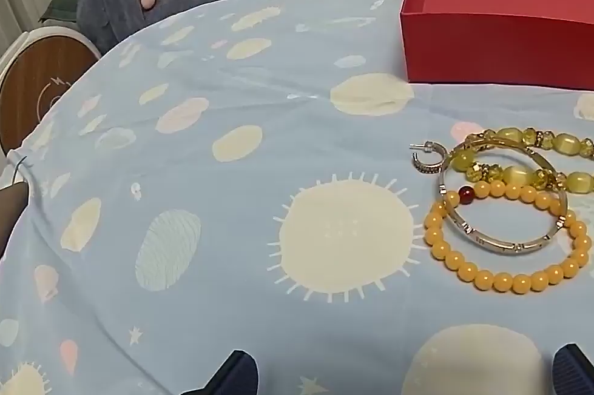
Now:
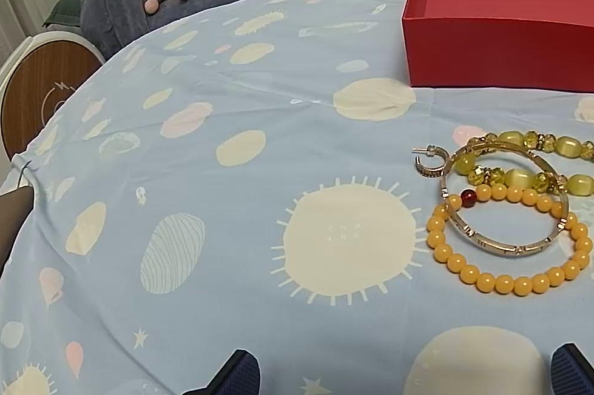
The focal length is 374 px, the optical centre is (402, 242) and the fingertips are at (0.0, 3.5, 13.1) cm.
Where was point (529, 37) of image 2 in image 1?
[528, 34]
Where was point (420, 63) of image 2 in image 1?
[418, 59]
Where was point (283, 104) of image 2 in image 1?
[280, 99]
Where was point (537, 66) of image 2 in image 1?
[536, 63]
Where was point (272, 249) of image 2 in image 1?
[269, 246]
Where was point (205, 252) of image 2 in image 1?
[200, 249]
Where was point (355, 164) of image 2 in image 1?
[353, 160]
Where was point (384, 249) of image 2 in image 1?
[381, 245]
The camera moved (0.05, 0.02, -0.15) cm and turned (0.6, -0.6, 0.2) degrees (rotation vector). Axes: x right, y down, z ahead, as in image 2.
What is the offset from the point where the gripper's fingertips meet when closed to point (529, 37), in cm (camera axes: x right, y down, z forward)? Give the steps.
Same point in image 1: (528, 34)
Lens distortion: too large to triangulate
Depth ~ 18.4 cm
Right of the camera ~ 7.3 cm
Down from the camera ~ -11.8 cm
Offset = (right, down, depth) - fingertips = (7.3, -11.8, 18.4) - (0.0, 3.5, 13.1) = (7.3, -15.3, 5.3) cm
If I closed now, would that point be between the fingertips? no
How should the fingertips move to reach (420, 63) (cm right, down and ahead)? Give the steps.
Same point in image 1: (418, 59)
Lens distortion: too large to triangulate
Depth ~ 20.9 cm
Right of the camera ~ 1.1 cm
Down from the camera ~ -10.9 cm
Offset = (right, down, depth) - fingertips = (1.1, -10.9, 20.9) - (0.0, 3.5, 13.1) = (1.1, -14.4, 7.8) cm
If I closed now, would that point be between the fingertips? no
